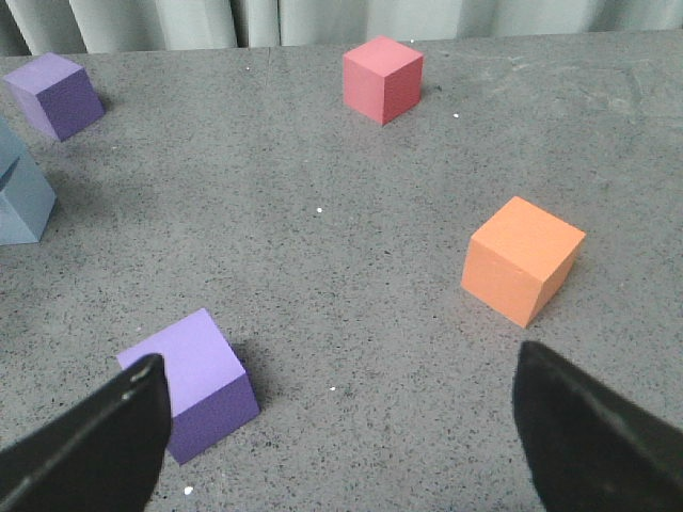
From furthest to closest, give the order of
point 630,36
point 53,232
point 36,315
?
point 630,36
point 53,232
point 36,315

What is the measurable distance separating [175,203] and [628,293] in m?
0.402

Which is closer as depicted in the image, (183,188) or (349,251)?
(349,251)

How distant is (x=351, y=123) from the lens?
1.895 ft

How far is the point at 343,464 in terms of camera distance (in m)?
0.341

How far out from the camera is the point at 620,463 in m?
0.078

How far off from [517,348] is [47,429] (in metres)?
0.360

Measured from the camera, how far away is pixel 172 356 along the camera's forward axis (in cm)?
32.7

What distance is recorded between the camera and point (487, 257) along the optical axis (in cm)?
38.4

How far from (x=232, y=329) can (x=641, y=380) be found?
300 mm

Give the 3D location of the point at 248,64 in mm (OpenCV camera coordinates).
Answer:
(-113, -224, 661)

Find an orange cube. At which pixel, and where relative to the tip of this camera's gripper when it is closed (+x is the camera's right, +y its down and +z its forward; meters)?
(523, 259), offset (0.127, -0.021, 0.252)

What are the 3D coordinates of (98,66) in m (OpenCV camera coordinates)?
(-0.299, -0.221, 0.663)

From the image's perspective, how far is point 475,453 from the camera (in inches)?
13.51

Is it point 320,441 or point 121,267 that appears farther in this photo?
point 121,267

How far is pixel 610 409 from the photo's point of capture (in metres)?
0.085

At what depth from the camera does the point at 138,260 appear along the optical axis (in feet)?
1.502

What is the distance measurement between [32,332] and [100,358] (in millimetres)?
65
